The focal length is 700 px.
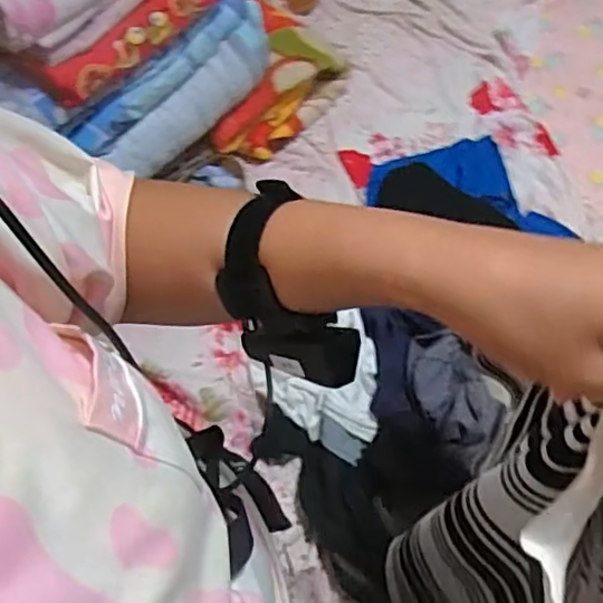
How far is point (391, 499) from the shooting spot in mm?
1031

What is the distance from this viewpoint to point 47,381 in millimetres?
294

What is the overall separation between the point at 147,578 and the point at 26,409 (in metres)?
0.103

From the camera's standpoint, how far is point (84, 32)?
992 mm

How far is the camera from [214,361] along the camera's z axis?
119.9 centimetres

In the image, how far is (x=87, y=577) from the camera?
0.301 m

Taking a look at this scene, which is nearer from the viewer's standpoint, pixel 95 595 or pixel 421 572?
pixel 95 595

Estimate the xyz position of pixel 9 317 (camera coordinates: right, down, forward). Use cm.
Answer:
(-12.2, 0.7, 28.8)

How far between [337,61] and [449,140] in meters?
0.274

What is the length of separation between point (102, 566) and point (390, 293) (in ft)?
0.576

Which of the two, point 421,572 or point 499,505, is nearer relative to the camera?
point 499,505

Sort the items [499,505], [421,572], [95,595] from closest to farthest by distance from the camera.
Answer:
[95,595]
[499,505]
[421,572]

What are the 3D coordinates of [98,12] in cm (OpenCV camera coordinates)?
(-29.7, -42.4, 100.1)

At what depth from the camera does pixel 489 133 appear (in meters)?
1.394

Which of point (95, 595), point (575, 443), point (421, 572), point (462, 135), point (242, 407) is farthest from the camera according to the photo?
point (462, 135)

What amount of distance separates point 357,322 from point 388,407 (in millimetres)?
143

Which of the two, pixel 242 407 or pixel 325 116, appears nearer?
pixel 242 407

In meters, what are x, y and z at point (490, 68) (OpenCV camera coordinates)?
(0.395, -0.488, 1.477)

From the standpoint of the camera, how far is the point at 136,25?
1046 mm

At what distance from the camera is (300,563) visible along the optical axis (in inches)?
41.28

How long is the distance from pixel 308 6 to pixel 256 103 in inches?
17.03

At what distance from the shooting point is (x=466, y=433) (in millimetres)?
1003

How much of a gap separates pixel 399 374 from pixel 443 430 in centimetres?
10.4
